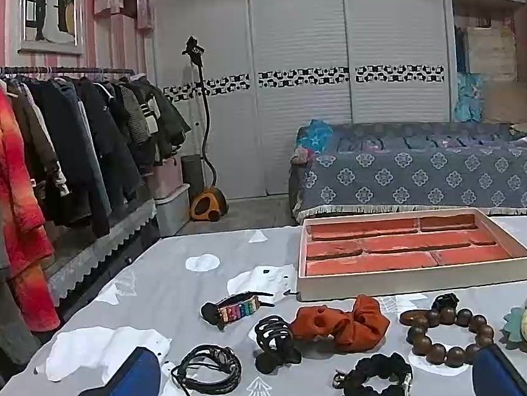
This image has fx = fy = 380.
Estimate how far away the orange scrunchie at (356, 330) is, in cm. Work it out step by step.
Physical span ≈ 9.6 cm
Edge pixels: (295, 337), (385, 318)
Span in pixels = √((385 − 295)² + (337 − 318)²) = 92 px
Distance from the camera = focal length × physical span ÷ span in pixels = 380 × 9.6 ÷ 92 = 39.7 cm
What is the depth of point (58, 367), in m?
0.360
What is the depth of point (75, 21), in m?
1.977
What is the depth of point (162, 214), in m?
2.912
